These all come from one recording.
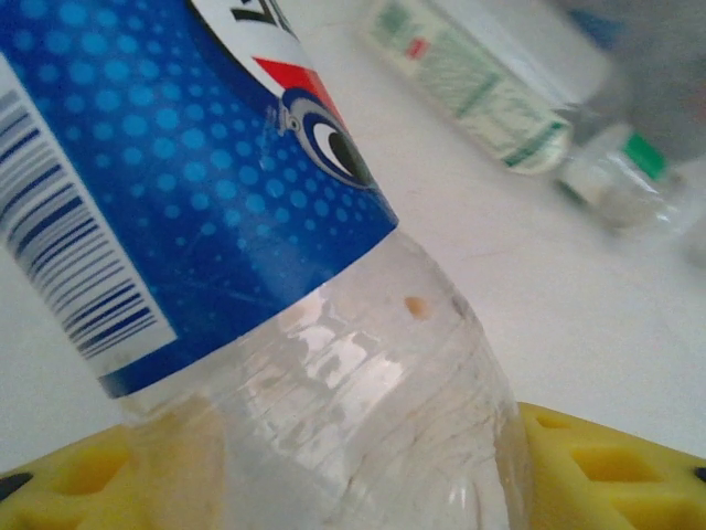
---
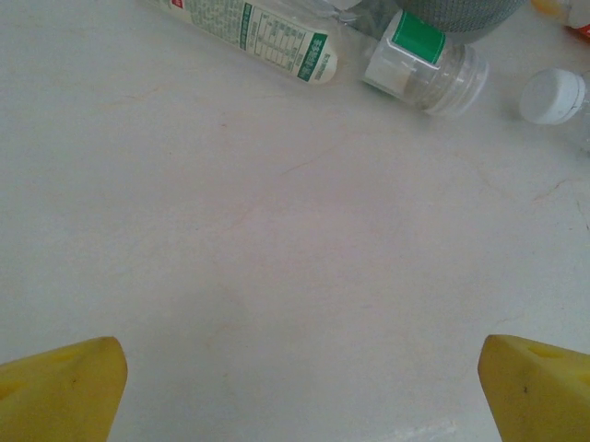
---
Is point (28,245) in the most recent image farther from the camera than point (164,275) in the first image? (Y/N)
Y.
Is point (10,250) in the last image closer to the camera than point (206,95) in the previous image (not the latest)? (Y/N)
N.
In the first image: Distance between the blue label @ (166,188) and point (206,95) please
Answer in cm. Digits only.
1.6
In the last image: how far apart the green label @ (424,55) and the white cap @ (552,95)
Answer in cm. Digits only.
8.7
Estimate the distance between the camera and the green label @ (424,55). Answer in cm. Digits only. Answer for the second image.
19.4
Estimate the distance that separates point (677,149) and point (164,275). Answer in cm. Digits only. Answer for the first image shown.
27.5
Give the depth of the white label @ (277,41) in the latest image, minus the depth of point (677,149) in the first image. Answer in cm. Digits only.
-4.8
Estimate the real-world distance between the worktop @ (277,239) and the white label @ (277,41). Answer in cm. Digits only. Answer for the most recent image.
10.4
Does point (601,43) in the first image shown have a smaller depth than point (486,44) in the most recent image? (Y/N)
Y.
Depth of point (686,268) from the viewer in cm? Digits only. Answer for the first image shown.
27.2
